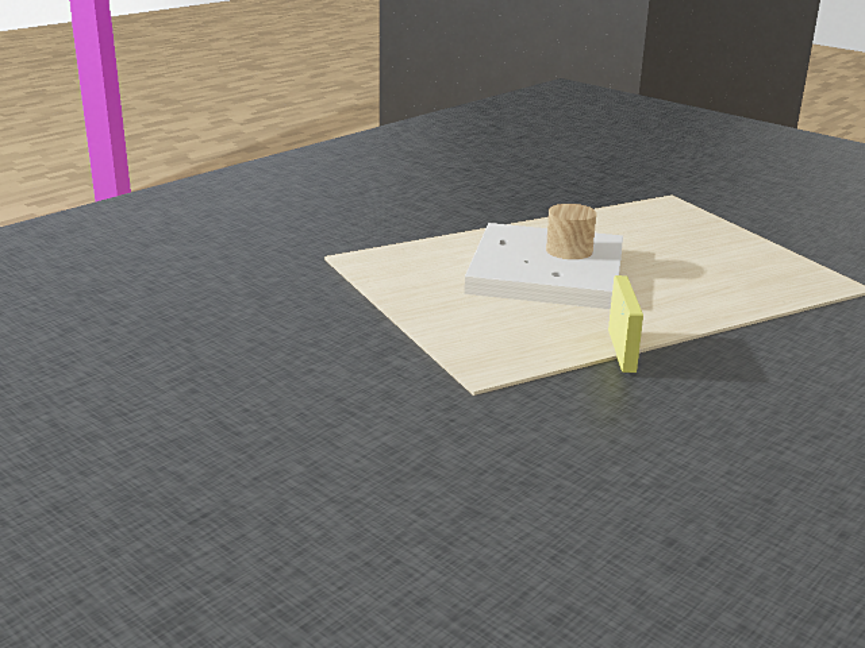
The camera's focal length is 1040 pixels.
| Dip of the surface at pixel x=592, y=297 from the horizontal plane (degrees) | 90 |
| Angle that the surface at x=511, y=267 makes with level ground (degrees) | 0 |
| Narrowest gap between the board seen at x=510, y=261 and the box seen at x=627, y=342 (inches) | 1.3 |
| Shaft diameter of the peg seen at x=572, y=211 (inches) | 1.4 |
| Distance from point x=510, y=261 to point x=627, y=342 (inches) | 6.2 |
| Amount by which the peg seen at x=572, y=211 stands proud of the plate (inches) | 1.3 |
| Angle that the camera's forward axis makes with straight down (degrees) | 64 |
